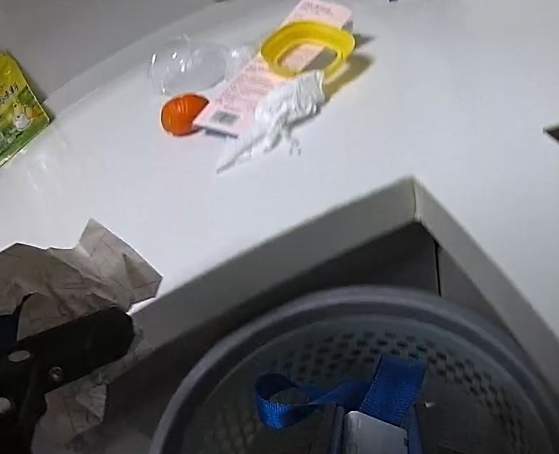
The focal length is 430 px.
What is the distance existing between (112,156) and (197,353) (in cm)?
23.5

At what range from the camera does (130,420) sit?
1.022 feet

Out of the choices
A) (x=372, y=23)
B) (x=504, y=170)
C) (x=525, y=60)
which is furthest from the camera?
(x=372, y=23)

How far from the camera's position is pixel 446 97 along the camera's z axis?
289 mm

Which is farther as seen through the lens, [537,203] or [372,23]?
[372,23]

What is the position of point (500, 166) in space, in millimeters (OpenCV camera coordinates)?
(123, -40, 221)

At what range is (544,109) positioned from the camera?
0.818ft

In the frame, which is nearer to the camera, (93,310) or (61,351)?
(61,351)

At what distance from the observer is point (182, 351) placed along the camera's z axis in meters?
0.281

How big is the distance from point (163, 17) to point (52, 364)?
2.262 feet

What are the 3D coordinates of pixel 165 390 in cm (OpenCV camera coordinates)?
(-9.1, 11.8, 30.0)

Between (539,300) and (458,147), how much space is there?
0.119m

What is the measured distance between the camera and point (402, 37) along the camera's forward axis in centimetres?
40.1

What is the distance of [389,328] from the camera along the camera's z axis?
269mm

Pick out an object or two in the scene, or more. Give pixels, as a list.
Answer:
- blue strap [337, 396]

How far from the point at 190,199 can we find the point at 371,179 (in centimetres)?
12.5

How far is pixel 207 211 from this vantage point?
0.276 m

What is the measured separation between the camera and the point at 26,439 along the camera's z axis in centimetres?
8.2
